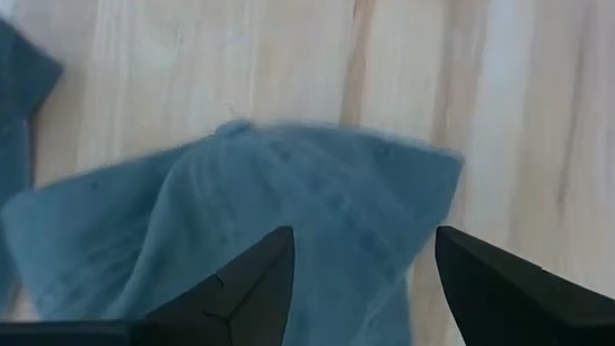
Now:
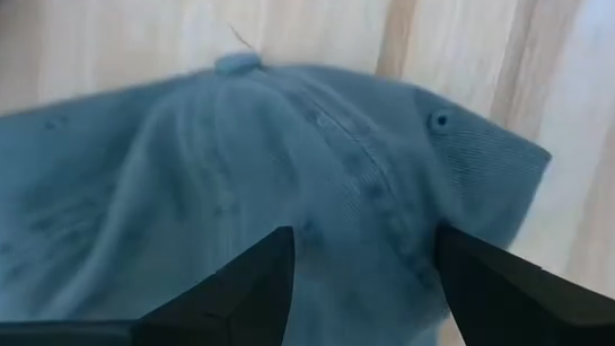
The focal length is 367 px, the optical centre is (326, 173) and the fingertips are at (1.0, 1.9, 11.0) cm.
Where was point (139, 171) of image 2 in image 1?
[163, 212]
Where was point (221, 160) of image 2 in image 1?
[224, 197]
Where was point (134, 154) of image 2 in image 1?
[160, 200]
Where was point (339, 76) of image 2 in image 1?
[310, 131]
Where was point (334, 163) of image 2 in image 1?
[305, 189]
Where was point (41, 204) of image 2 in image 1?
[91, 243]
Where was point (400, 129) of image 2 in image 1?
[353, 161]
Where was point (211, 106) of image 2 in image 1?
[215, 159]
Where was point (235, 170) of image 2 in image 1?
[235, 204]
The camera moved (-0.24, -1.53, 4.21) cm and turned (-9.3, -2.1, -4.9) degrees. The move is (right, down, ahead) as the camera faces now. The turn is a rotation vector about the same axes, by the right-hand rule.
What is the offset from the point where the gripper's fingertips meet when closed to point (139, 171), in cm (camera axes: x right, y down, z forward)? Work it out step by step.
Match in image 1: (163, 212)
Lens distortion: small
Corrected for the turn = (163, 212) rotated by (9.3, 2.1, 4.9) degrees = (179, 139)
Shift in x = 179 - 139 = 40 px
Pixels from centre = 179 - 326 = -147 px
Depth = (focal length × move right - pixels from centre × move ahead) / shift = (367 × (-0.24) - (-147) × 4.21) / 40 = (-88.08 - (-618.87)) / 40 = 530.79 / 40 = 13.3 cm
Right of the camera = (x - centre x) × depth / focal length = (139 - 326) × 13.3 / 367 = -6.8 cm
Down from the camera = (y - centre y) × depth / focal length = (171 - 173) × 13.3 / 367 = -0.1 cm
From the fingertips = (right, down, depth) - fingertips = (-6.8, -0.1, 13.3) - (1.0, 1.9, 11.0) = (-7.8, -2.0, 2.3) cm
Would closing now pinch that exact spot? no
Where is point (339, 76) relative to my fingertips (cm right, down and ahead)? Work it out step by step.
Match in image 1: (310, 131)
Lens distortion: small
Corrected for the turn = (310, 131) rotated by (9.3, 2.1, 4.9) degrees = (330, 68)
Shift in x = 330 - 339 = -9 px, too small to triangulate
Depth ≈ 13.7 cm
Right of the camera = (x - centre x) × depth / focal length = (339 - 326) × 13.7 / 367 = 0.5 cm
Down from the camera = (y - centre y) × depth / focal length = (76 - 173) × 13.7 / 367 = -3.6 cm
From the fingertips = (right, down, depth) - fingertips = (0.5, -3.6, 13.7) - (1.0, 1.9, 11.0) = (-0.5, -5.5, 2.7) cm
Would closing now pinch that exact spot? no
